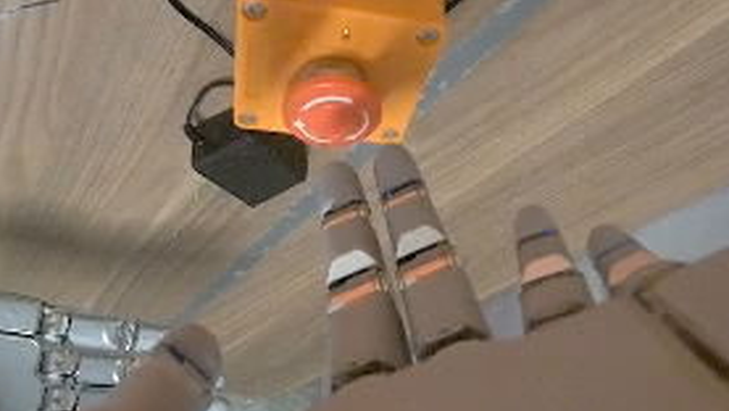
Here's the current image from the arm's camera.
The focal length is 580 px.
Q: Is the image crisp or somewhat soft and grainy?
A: Somewhat soft and grainy
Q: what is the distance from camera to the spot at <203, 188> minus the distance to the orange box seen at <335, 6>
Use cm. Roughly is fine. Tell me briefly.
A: Looks like 21 cm.
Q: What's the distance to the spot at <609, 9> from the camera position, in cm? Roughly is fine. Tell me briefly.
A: 30 cm, roughly.
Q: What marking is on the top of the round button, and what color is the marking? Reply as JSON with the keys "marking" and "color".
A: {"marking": "curved arrows", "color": "white"}
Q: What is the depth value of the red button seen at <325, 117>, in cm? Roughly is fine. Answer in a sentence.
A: It's about 24 cm away.
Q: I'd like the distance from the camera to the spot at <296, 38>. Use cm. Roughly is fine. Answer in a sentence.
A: The camera is 23 cm from the spot at <296, 38>.
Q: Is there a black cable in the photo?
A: Yes, there is.
